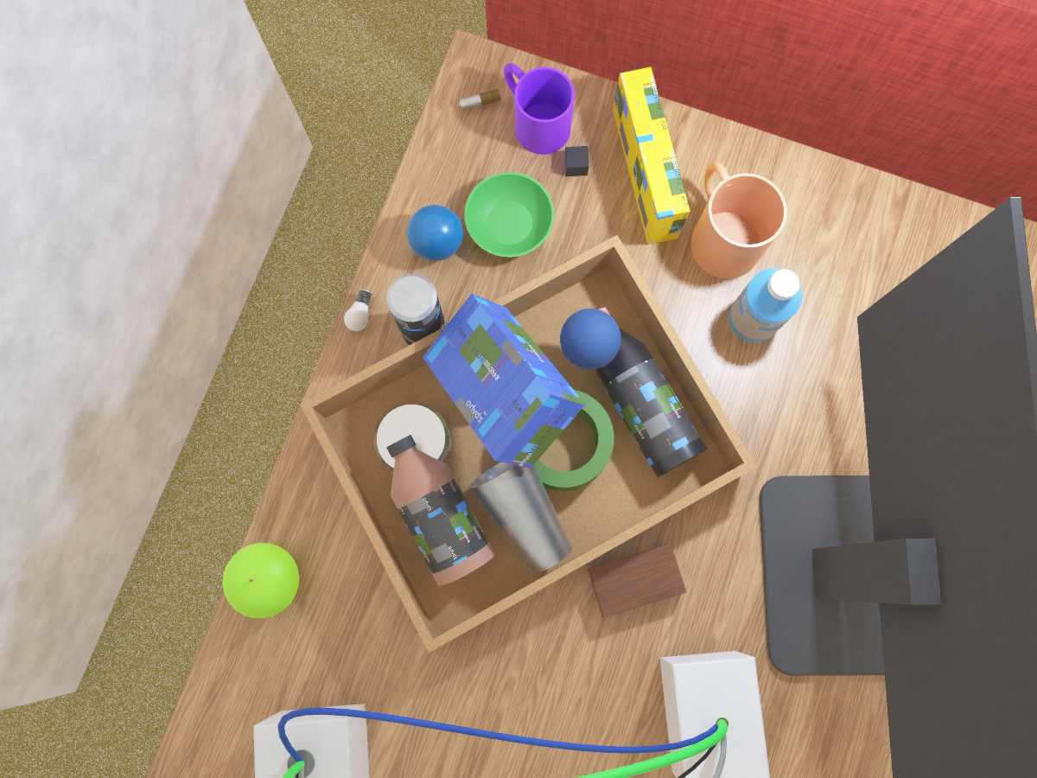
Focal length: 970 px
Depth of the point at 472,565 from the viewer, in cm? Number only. 102.0
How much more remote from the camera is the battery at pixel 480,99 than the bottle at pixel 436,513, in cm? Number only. 17.7
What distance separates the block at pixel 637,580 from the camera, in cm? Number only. 106.8
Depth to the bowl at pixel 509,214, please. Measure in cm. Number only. 117.6
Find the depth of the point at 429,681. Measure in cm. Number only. 107.5
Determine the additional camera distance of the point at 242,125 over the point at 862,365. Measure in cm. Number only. 51.9
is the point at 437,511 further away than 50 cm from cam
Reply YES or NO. YES
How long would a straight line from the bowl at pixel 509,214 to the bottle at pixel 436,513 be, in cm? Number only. 38.4
